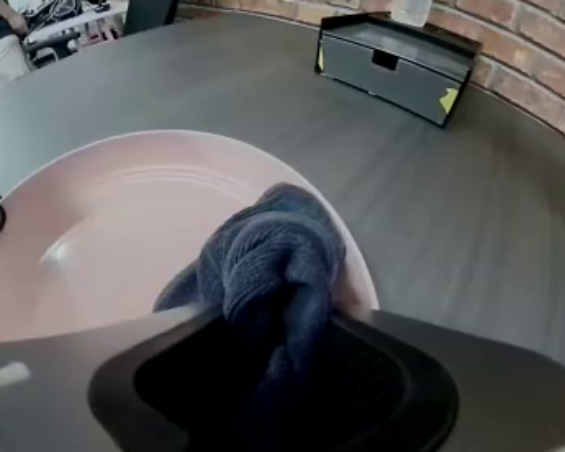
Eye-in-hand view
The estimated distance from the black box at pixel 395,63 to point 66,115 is 42.8 cm.
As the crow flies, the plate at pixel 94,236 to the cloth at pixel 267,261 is 13.6 cm.
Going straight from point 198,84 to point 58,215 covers 24.0 cm.
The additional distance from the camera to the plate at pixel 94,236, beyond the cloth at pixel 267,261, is 5.6 cm.
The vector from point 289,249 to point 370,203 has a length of 11.7 cm.
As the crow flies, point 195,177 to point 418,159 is 20.8 cm.
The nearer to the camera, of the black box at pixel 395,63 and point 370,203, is point 370,203.
